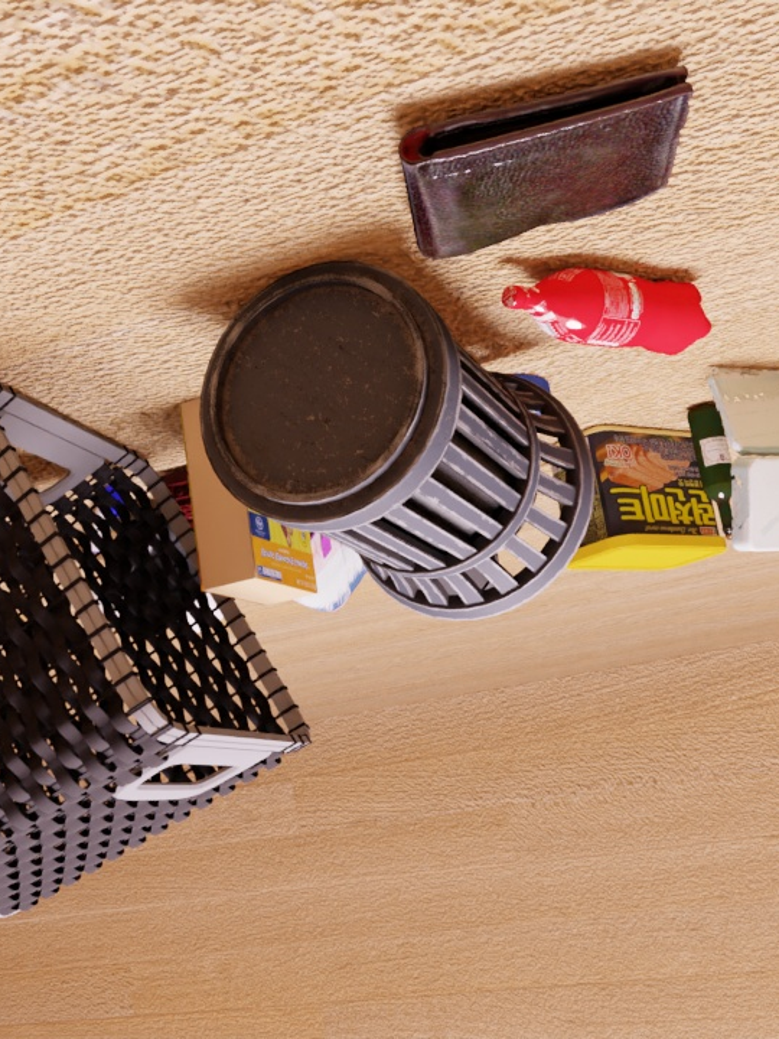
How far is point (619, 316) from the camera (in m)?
0.720
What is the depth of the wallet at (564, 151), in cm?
58.5
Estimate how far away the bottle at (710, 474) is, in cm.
100.7
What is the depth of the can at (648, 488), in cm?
107.4
